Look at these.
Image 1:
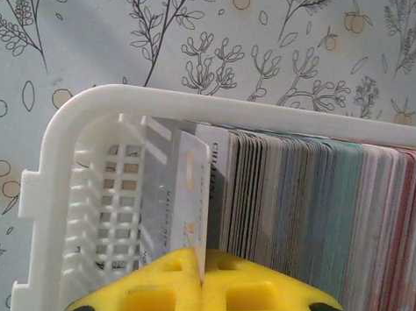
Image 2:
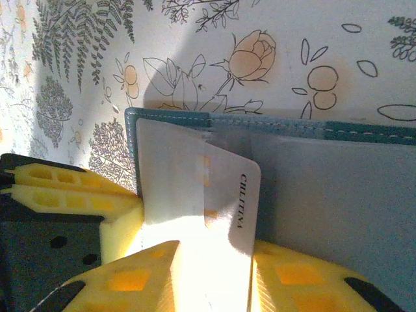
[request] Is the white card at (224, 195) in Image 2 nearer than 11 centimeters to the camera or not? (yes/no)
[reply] Yes
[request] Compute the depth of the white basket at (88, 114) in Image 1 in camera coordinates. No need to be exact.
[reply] Estimated at 10 centimeters.
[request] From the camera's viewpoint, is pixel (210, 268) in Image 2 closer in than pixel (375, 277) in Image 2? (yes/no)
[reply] No
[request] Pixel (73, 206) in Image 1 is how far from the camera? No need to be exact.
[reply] About 14 centimeters from the camera.
